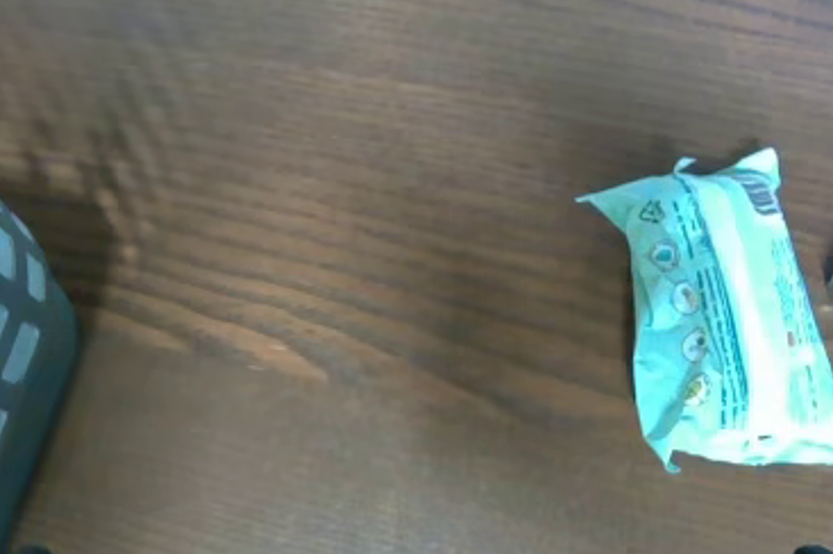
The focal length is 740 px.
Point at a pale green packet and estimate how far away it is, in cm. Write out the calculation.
Pixel: (738, 405)
Edges: (676, 168), (754, 464)
Size in the image = sqrt((754 - 676)^2 + (464 - 168)^2) = 306 px
Actual size: about 11.0 cm
Depth = focal length * actual size / size in the image = 740 * 11.0 / 306 = 26.6 cm
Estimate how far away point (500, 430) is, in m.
0.288
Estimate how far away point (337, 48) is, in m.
0.345
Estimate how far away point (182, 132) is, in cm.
33.9
